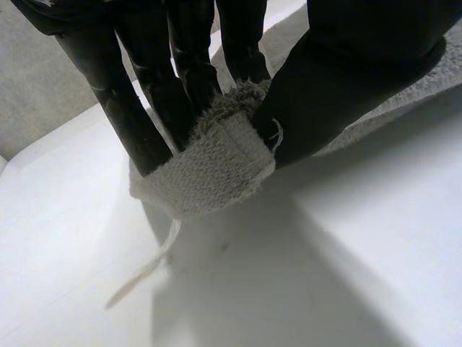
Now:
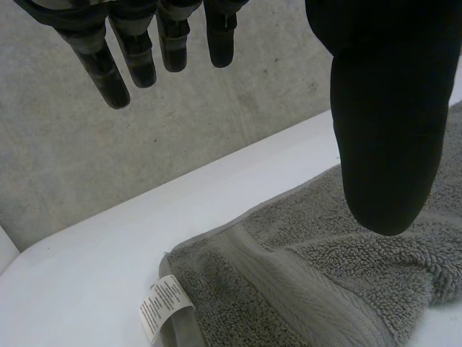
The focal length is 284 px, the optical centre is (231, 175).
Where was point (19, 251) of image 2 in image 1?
[7, 160]
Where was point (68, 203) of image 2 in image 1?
[41, 109]
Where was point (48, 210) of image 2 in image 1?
[23, 117]
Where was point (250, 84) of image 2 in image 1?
out of view
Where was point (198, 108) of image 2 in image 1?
out of view
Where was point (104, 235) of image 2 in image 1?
[86, 131]
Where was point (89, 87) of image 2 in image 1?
out of view
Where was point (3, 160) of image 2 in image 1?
out of view
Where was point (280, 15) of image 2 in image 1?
out of view
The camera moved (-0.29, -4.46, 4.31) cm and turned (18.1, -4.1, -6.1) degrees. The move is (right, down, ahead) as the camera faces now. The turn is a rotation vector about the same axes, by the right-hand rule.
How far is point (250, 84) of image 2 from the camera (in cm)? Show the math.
In image 1: out of view, so can't triangulate
Depth by eye ≈ 68.5 cm
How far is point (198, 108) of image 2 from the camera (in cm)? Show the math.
In image 1: out of view, so can't triangulate
Depth by eye ≈ 66.0 cm
